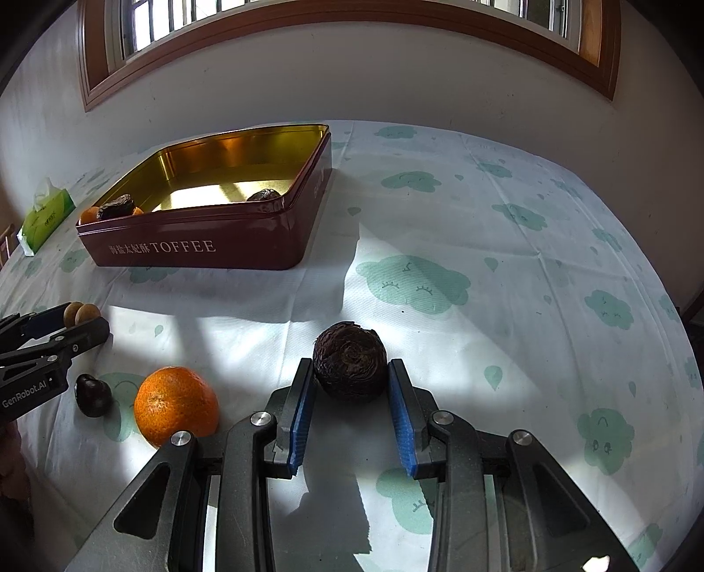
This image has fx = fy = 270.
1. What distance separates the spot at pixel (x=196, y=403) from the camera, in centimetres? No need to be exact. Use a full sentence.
From the viewpoint of this photo, the spot at pixel (x=196, y=403) is 9 cm away.
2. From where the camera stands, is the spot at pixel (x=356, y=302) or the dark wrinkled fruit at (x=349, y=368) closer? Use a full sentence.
Measured from the camera, the closer of the spot at pixel (x=356, y=302) and the dark wrinkled fruit at (x=349, y=368) is the dark wrinkled fruit at (x=349, y=368).
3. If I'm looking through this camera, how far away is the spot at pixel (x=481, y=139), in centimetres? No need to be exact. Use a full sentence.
The spot at pixel (x=481, y=139) lies at roughly 38 cm from the camera.
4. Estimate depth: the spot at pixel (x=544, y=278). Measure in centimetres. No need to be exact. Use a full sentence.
The camera is separated from the spot at pixel (x=544, y=278) by 17 cm.
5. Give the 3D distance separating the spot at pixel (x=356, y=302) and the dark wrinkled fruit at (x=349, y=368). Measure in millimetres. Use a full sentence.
The real-world distance between the spot at pixel (x=356, y=302) and the dark wrinkled fruit at (x=349, y=368) is approximately 54 mm.
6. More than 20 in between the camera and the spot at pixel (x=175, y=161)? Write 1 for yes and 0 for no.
0
